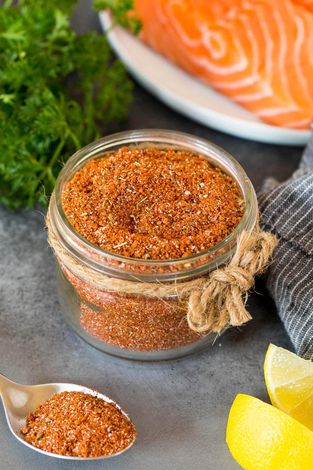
Q: Quick check: how far is the glass jar @ x=133, y=310 from the spice on spoon @ x=78, y=426? Roughly is fine.
A: 4 cm
Q: Report the point-to-point distance between the jar rim @ x=147, y=265 and the surface at x=87, y=350. Roughly is fine.
A: 6 cm
Q: How far away does the glass jar @ x=133, y=310 sit from the point where this was shot? Roughly is fine.
A: 25 cm
Q: what depth is the jute twine wrapped around jar @ x=198, y=291 at
Roughly is fine.
A: 25 cm
